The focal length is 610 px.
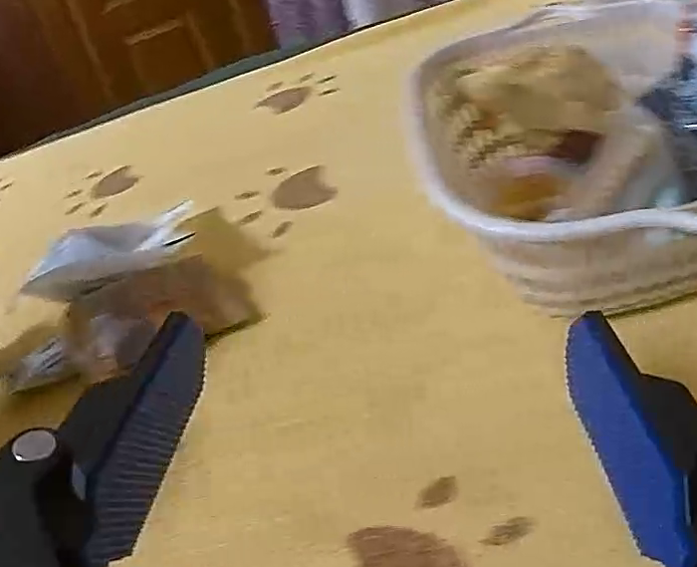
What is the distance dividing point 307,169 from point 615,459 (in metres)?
0.306

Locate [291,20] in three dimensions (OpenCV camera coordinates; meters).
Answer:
(-0.103, -0.449, 0.986)

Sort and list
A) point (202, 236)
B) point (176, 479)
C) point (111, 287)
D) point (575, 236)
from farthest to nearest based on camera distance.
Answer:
1. point (202, 236)
2. point (111, 287)
3. point (176, 479)
4. point (575, 236)

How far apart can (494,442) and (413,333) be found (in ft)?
0.209

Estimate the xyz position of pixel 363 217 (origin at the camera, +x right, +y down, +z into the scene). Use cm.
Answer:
(0.8, -3.4, 31.9)

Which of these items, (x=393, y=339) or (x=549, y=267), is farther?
(x=393, y=339)

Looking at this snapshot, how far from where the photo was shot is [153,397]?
0.329 feet

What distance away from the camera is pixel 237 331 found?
0.279 meters

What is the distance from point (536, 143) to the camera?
0.221 m

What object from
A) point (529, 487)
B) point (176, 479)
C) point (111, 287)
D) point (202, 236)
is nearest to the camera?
point (529, 487)

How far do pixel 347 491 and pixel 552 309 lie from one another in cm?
9.8

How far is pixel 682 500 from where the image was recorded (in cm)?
7.1

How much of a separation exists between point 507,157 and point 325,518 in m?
0.150

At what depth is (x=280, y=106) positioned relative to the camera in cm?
45.6

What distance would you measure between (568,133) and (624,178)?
30 mm

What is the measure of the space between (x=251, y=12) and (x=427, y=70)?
1103mm

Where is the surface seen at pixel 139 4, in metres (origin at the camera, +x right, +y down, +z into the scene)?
(-0.464, -0.584, 1.174)

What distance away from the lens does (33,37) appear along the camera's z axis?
45.75 inches

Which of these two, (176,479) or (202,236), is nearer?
(176,479)

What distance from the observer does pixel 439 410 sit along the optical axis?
0.715 ft

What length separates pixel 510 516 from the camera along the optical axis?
0.179 m

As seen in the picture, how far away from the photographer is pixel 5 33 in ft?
3.744

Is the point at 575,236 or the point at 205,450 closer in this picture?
the point at 575,236
